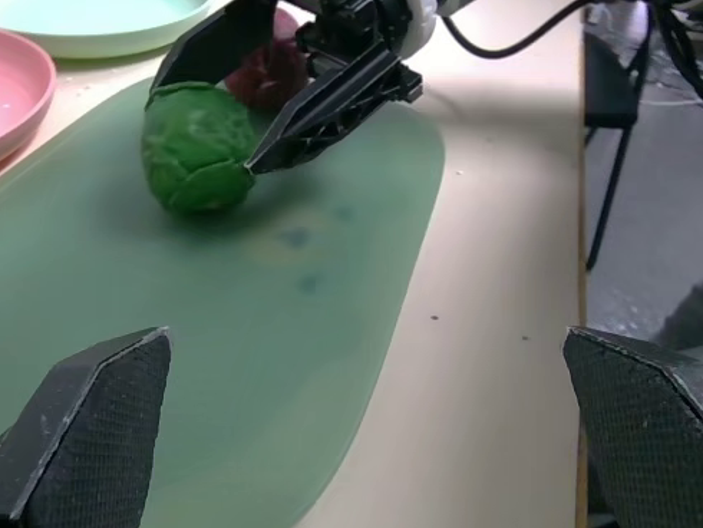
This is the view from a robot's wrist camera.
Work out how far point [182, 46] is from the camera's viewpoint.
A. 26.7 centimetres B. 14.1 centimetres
A
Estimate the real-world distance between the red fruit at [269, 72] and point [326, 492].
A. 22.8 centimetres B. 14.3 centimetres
A
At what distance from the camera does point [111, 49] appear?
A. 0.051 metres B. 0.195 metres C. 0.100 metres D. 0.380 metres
D
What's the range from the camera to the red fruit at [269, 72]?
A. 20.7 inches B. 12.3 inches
B
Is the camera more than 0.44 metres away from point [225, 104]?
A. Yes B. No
B
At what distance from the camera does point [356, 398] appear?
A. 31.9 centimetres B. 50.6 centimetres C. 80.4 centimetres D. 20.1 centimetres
D
